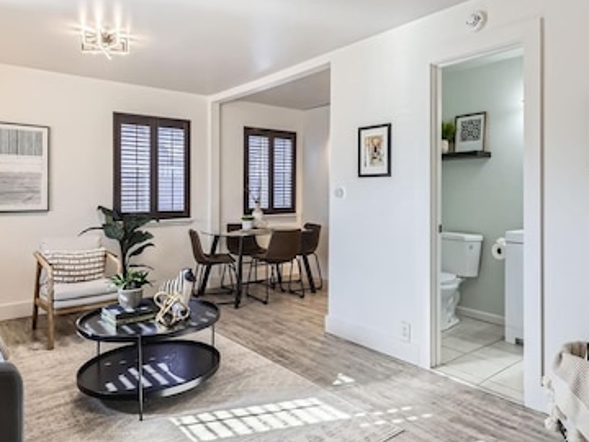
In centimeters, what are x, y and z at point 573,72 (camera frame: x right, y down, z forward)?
(145, -77, 228)

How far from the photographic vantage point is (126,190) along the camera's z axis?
512cm

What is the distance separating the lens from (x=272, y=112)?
6302 mm

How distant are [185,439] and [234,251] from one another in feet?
10.6

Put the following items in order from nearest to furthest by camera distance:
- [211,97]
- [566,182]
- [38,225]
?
[566,182] → [38,225] → [211,97]

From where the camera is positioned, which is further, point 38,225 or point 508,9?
point 38,225

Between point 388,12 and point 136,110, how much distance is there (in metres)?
3.25

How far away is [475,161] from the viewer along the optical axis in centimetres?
427

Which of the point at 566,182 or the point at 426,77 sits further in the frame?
the point at 426,77

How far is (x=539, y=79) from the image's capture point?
2.40 metres

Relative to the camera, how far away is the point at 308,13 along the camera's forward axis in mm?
2950

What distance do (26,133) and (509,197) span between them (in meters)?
4.59

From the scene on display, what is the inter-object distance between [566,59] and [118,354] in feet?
10.7

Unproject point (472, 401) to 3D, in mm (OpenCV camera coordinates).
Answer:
(1038, 1048, 2671)

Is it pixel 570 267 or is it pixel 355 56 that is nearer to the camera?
pixel 570 267

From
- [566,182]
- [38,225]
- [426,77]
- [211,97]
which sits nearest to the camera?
[566,182]

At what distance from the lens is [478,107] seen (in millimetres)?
4232

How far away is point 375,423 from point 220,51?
119 inches

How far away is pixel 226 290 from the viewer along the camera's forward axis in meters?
5.78

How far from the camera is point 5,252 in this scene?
4.42 meters

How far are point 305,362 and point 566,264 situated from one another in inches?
71.9

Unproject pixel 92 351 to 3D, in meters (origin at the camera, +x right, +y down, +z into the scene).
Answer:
(-1.53, 0.98, 3.56)

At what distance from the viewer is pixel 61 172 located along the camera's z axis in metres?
4.69
